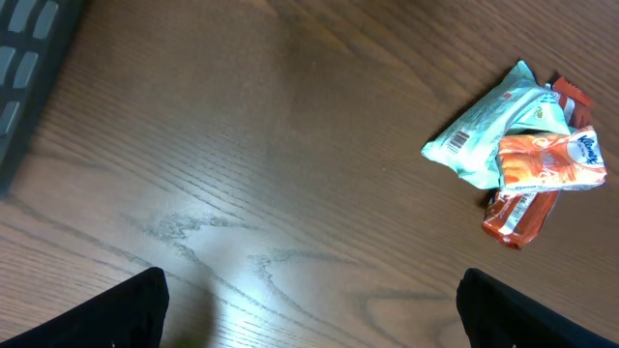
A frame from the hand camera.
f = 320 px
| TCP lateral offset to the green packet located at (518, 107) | 17.5 centimeters right. |
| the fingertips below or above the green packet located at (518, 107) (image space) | Below. |
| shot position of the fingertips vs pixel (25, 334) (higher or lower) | Higher. |
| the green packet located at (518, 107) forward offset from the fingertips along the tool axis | 19.1 centimeters. |
